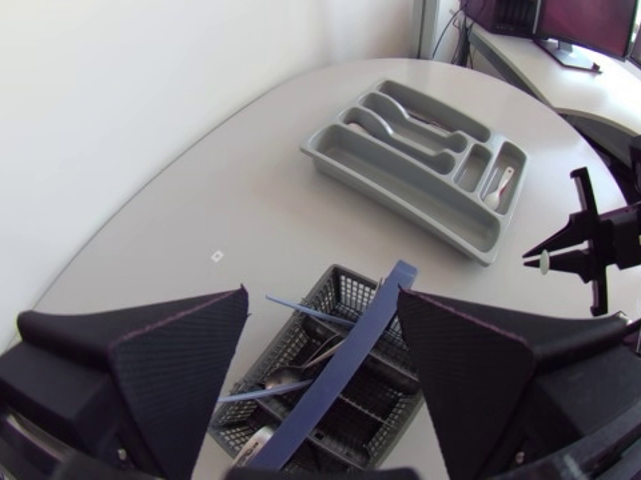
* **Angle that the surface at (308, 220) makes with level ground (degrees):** 0
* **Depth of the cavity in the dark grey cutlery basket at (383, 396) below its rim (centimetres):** 10.4
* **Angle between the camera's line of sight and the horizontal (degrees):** 60
